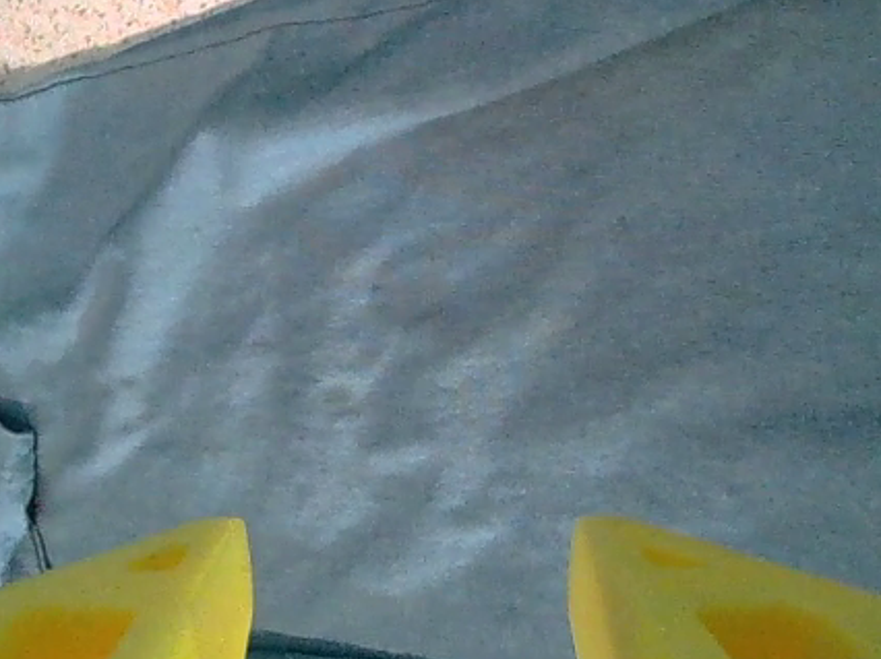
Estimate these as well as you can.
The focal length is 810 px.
| side shift to align with the grey cloth seen at [437, 253] | Right: 10 millimeters |
| end effector approach offset of the grey cloth seen at [437, 253] | 147 millimeters |
